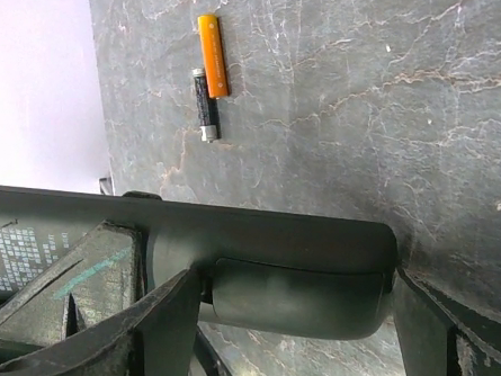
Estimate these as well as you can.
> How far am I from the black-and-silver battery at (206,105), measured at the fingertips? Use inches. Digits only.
5.9
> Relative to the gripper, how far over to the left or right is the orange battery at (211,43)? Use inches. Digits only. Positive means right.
-1.7
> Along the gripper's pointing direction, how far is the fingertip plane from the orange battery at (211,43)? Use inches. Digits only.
5.6
